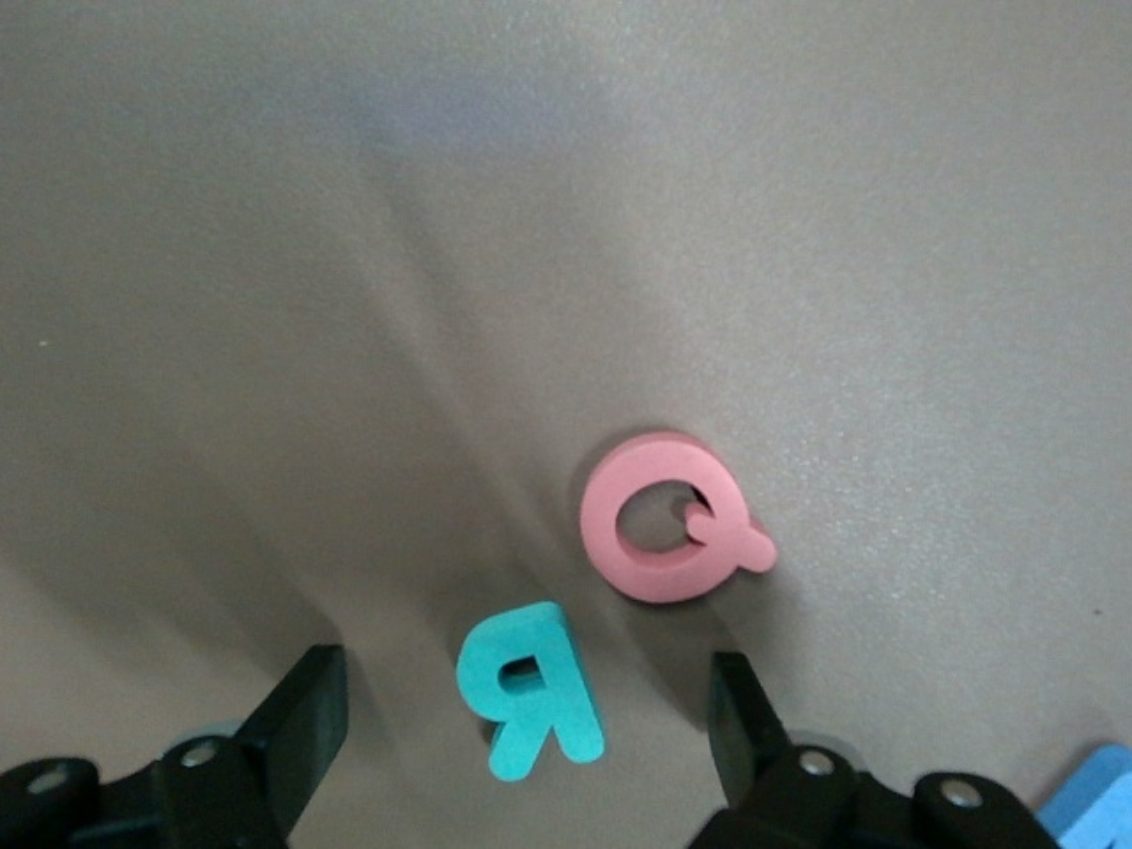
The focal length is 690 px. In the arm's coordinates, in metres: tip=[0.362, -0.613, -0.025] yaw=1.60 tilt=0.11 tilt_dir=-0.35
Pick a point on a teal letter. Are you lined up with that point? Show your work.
Teal letter: pixel (520, 676)
Going straight down, the gripper lands at: (528, 691)
Gap right in the image ≈ 0.000 m
Gap up in the image ≈ 0.014 m
Image right, in the arm's axes = (cos(yaw), sin(yaw)) = (cos(1.60), sin(1.60)) = (-0.029, 1.000)
Image up, in the arm's axes = (-sin(yaw), cos(yaw)) = (-1.000, -0.029)
Move = gap right × image right + gap up × image up = 0.000 × (-0.029, 1.000) + 0.014 × (-1.000, -0.029) = (-0.014, 0.000) m
Goal = tip + move = (0.362, -0.613) + (-0.014, 0.000) = (0.348, -0.613) m
Distance to move = √((-0.014)² + 0.000²) = 0.014 m
Lined up (within 0.02 m)? 0.014 < 0.02, so yes
